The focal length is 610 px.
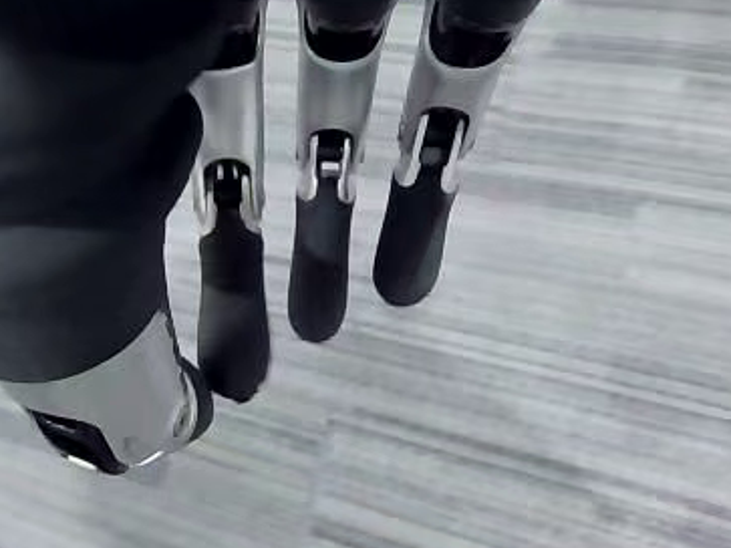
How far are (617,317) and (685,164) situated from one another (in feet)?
0.603

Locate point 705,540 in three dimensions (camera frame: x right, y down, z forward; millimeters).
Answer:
(273, 219, 546)

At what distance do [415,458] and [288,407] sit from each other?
12.7 cm

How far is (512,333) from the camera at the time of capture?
61.4 centimetres

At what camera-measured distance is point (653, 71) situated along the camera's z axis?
73.0cm

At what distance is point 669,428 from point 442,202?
51.7cm

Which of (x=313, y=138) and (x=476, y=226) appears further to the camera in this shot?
(x=476, y=226)

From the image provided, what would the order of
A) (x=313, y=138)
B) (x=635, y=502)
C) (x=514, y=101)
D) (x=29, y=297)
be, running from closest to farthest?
(x=29, y=297), (x=313, y=138), (x=635, y=502), (x=514, y=101)

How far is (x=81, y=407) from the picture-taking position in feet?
0.305

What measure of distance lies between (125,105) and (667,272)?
658 millimetres

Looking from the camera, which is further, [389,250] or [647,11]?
[647,11]

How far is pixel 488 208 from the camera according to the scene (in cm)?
66.7

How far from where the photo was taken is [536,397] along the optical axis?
23.24 inches

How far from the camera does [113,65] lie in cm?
4.9

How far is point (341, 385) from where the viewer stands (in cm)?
59.7

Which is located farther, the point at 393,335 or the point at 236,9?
the point at 393,335

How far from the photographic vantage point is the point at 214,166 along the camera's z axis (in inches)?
5.09

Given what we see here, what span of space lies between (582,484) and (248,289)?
0.501m

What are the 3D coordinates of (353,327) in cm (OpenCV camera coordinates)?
(-1.4, 5.4, 62.1)

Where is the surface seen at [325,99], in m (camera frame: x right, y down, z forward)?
(-0.009, -0.038, 0.136)

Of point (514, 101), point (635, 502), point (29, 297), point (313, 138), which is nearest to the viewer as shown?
point (29, 297)

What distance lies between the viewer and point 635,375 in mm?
599

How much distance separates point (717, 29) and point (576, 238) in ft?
0.992
